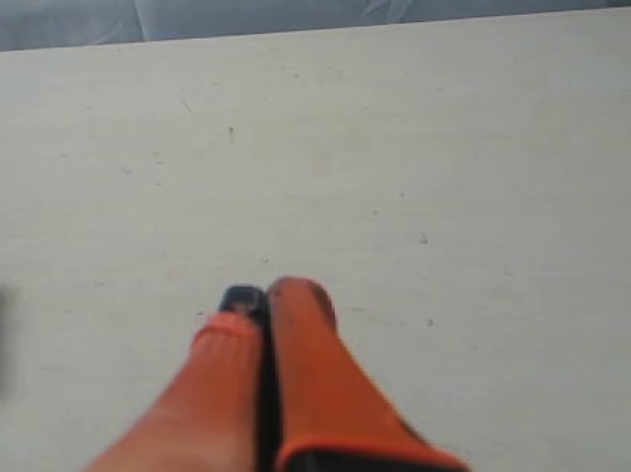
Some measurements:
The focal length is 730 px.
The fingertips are 18 cm off the table.
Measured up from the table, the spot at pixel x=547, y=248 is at 0 cm.
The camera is 27 cm above the table.
